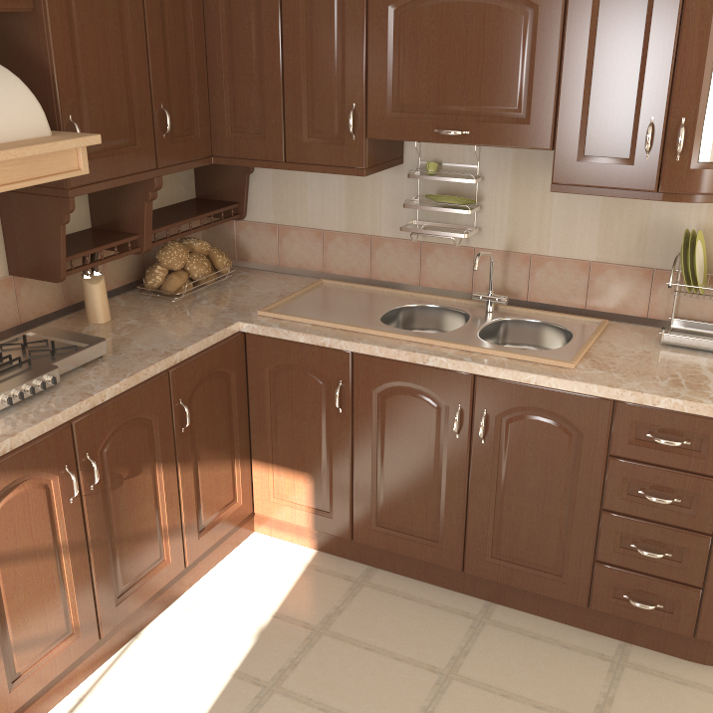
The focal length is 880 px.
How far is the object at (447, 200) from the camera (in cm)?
299.4
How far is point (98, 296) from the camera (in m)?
2.92
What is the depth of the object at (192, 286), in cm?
330.3
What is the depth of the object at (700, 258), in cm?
264.6
